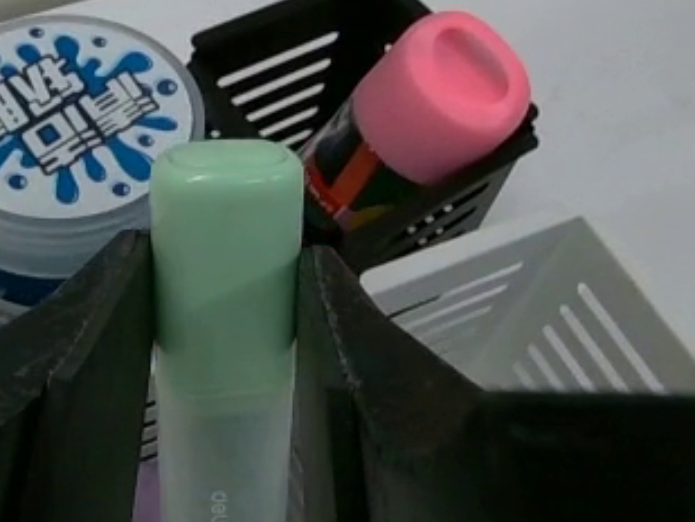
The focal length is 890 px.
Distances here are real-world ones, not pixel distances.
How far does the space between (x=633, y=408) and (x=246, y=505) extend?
128 millimetres

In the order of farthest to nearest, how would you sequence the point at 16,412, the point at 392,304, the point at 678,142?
1. the point at 678,142
2. the point at 392,304
3. the point at 16,412

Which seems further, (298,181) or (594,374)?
(594,374)

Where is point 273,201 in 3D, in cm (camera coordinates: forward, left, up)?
(12.8, 1.1, 0.9)

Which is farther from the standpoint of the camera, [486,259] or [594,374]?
[594,374]

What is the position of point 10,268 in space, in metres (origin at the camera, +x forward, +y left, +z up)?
(0.181, 0.071, -0.002)

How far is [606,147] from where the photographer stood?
42.1 centimetres

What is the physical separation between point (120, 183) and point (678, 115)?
1.112ft

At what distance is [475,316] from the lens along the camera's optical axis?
0.909ft

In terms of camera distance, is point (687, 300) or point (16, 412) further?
point (687, 300)

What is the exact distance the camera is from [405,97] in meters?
0.241

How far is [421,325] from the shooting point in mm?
261

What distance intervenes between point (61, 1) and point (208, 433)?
1.039 ft

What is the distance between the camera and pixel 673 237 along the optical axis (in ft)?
1.306

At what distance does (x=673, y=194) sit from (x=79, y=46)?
299mm

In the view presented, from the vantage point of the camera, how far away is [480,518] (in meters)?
0.036

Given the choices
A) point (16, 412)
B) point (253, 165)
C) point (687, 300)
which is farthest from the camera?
point (687, 300)

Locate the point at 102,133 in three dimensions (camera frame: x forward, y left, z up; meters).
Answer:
(0.187, 0.053, 0.028)

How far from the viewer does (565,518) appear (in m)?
0.033

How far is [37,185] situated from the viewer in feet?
0.580

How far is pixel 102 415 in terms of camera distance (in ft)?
0.320

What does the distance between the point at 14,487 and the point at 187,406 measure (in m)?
0.079

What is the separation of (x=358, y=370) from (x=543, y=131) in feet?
1.133
